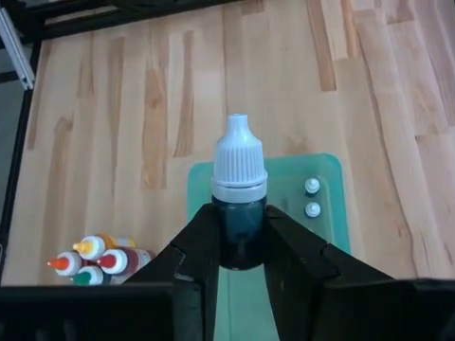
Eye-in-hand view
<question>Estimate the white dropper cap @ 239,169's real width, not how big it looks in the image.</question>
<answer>Roughly 1.4 centimeters.</answer>
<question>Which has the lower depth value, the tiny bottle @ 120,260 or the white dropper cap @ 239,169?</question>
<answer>The white dropper cap.</answer>
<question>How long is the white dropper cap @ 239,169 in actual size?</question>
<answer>Roughly 2.6 centimeters.</answer>
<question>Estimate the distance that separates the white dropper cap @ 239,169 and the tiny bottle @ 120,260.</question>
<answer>Roughly 30.6 centimeters.</answer>
